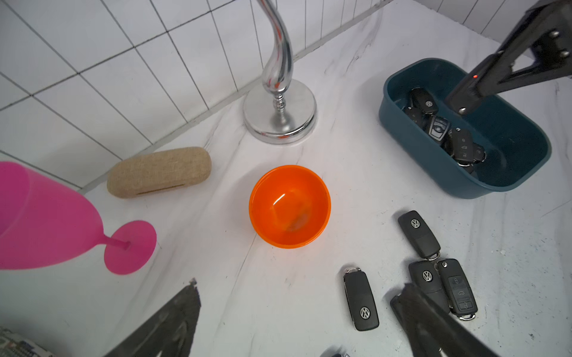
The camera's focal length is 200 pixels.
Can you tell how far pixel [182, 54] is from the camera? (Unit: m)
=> ~0.335 metres
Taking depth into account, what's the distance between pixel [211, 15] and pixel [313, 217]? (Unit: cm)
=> ~34.8 centimetres
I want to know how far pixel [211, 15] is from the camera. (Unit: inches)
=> ~12.9 inches
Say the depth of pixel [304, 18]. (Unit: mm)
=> ~457 millimetres
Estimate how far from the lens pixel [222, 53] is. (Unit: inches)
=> ~14.9 inches
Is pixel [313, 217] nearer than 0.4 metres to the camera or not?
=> yes
